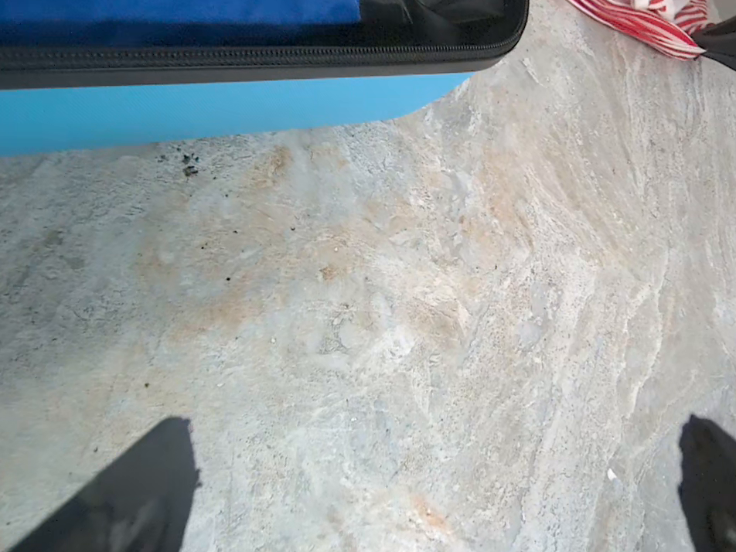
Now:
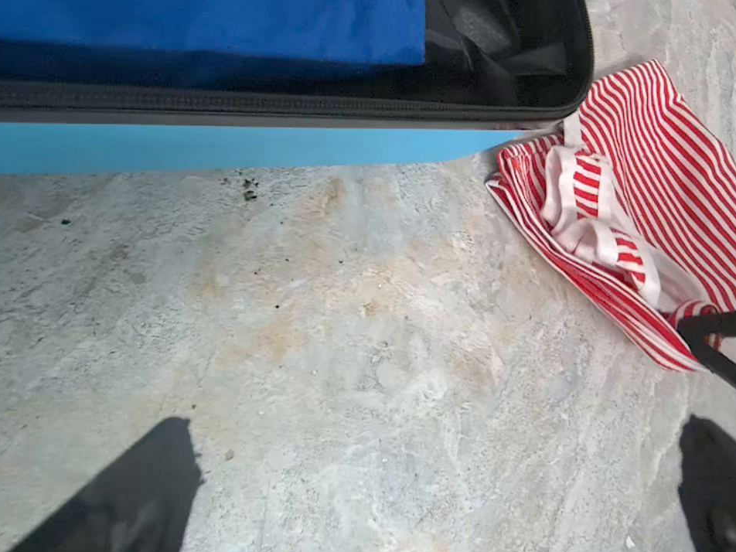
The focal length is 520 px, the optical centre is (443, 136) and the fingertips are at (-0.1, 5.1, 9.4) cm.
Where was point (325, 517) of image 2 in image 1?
[295, 480]
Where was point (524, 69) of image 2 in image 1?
[463, 16]
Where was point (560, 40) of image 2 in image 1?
out of view
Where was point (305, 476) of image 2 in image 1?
[271, 443]
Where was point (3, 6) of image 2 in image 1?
out of view
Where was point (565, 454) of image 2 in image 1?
[540, 397]
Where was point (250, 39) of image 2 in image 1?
[166, 5]
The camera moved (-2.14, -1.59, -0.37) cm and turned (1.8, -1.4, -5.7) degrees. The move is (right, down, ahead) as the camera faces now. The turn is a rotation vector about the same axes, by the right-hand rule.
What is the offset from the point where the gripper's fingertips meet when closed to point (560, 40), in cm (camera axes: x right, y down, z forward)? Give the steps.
Match in image 1: out of view, so can't triangulate
Depth: about 27.5 cm
Right of the camera: about 6.2 cm
Down from the camera: about -4.7 cm
Offset = (right, down, depth) - fingertips = (6.2, -4.7, 27.5) - (-0.1, 5.1, 9.4) = (6.3, -9.8, 18.1) cm
Between the fingers? no
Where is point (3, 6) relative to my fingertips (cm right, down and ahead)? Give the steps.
Match in image 1: out of view, so can't triangulate
Depth: about 16.6 cm
Right of the camera: about -14.0 cm
Down from the camera: about -3.9 cm
Offset = (right, down, depth) - fingertips = (-14.0, -3.9, 16.6) - (-0.1, 5.1, 9.4) = (-13.9, -9.0, 7.2) cm
Between the fingers? no
